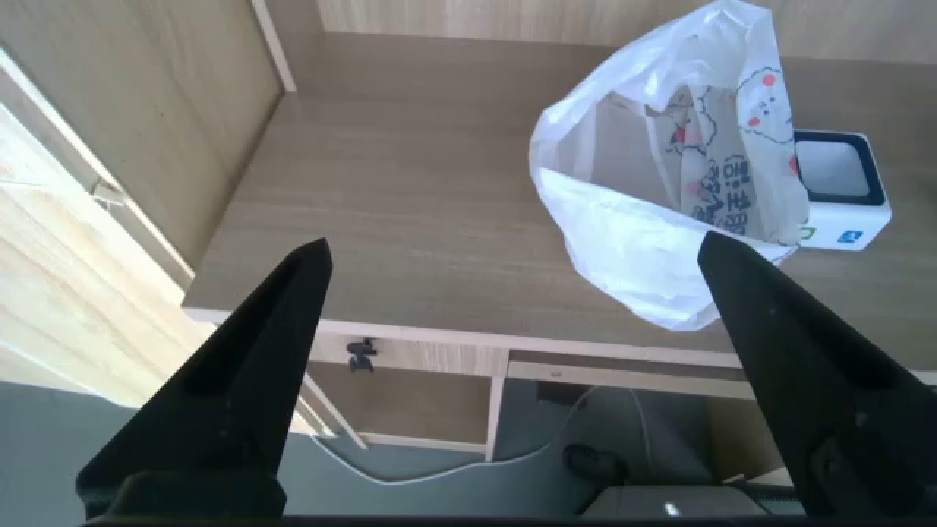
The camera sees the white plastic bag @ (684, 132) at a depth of 57cm.
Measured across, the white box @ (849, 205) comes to 7cm.
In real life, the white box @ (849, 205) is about 12cm long.
